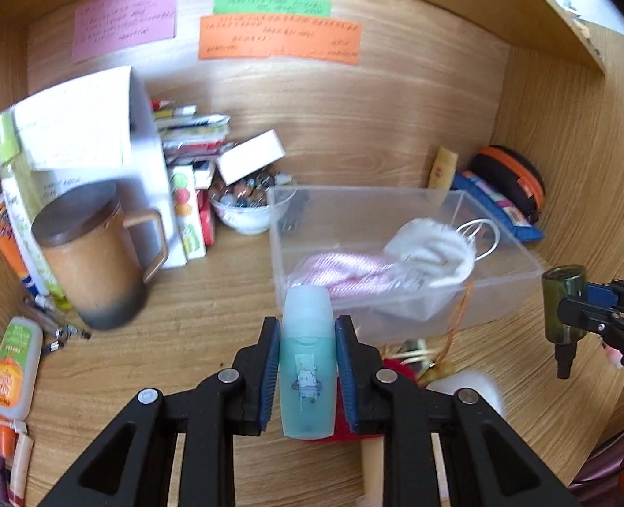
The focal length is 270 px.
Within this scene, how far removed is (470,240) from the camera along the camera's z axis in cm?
20.4

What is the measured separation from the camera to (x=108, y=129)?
12.9cm

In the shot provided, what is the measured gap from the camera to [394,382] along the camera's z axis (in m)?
0.074

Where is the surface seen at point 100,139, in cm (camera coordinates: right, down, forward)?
(-14.5, -7.9, 13.2)

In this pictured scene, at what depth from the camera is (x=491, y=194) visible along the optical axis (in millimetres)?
359

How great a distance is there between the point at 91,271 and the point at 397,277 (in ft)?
0.748

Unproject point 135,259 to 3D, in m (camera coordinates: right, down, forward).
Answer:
(-0.163, 0.005, 0.212)

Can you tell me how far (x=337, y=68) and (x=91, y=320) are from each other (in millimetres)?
408

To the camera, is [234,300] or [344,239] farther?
[344,239]

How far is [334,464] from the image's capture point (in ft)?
0.465

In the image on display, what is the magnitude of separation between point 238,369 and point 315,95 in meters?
0.347

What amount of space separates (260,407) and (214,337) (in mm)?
163

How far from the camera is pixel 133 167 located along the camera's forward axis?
0.194m

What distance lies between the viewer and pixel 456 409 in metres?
0.060

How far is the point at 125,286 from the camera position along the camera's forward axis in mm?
197

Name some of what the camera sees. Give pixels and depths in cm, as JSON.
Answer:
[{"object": "blue bottle", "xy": [308, 368], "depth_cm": 10.1}]

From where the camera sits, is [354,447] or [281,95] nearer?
[354,447]

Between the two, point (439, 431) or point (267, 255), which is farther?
point (267, 255)
